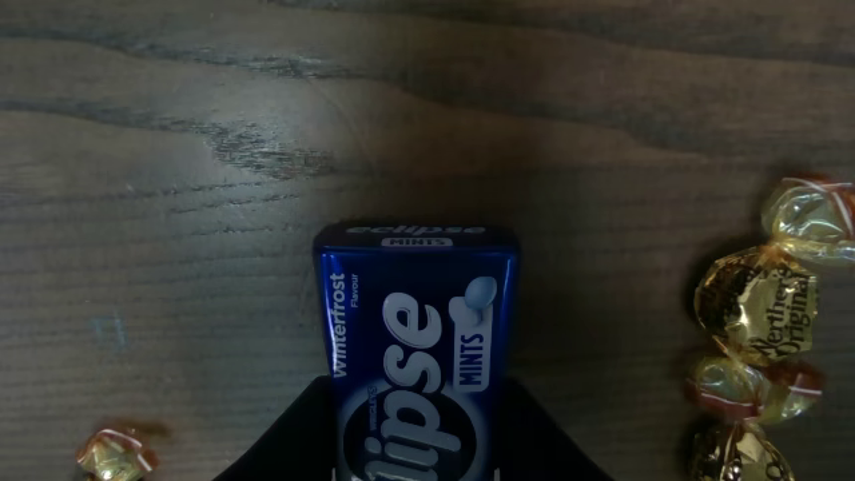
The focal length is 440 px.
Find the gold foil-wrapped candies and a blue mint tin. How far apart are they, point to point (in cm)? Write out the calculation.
Gold foil-wrapped candies: pixel (755, 314), depth ≈ 9.2 cm
Blue mint tin: pixel (416, 333), depth ≈ 7.9 cm
Offset across the image ≈ 7.2 cm
Depth offset = 9.2 − 7.9 = 1.3 cm
Straight-line distance = √(offset across the image² + depth offset²) = √(7.2² + 1.3²) = 7.3 cm
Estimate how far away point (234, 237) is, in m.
0.100
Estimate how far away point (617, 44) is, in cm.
9.3
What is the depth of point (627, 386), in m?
0.112
